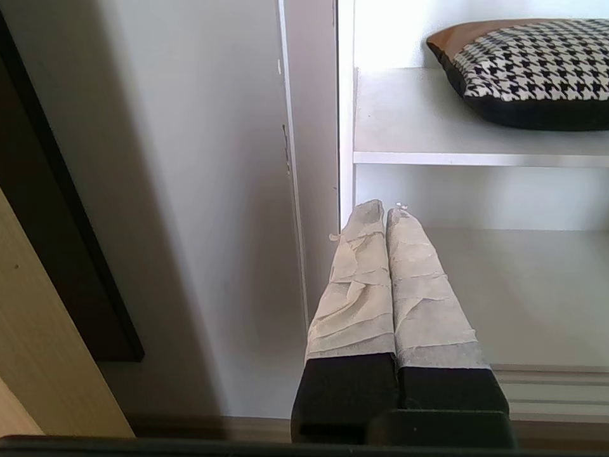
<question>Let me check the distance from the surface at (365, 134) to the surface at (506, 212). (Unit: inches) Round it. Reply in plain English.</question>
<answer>Straight-line distance, the surface at (365, 134) to the surface at (506, 212): 24 in.</answer>
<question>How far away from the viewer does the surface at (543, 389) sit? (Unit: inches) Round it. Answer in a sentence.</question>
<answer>The surface at (543, 389) sits 28 in from the camera.</answer>
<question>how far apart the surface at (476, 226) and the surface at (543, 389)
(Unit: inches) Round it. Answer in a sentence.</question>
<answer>From the surface at (476, 226) to the surface at (543, 389) it is 17 in.</answer>
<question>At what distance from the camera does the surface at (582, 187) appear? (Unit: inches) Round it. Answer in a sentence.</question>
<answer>The surface at (582, 187) appears at a camera distance of 37 in.</answer>
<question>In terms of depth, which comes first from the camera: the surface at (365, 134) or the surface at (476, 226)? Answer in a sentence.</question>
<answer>Between the surface at (365, 134) and the surface at (476, 226), the one more in the foreground is the surface at (365, 134).</answer>
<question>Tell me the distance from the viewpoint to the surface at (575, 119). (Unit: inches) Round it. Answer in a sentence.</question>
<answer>From the lens, the surface at (575, 119) is about 21 in away.</answer>
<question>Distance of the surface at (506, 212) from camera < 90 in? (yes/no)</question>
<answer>yes</answer>
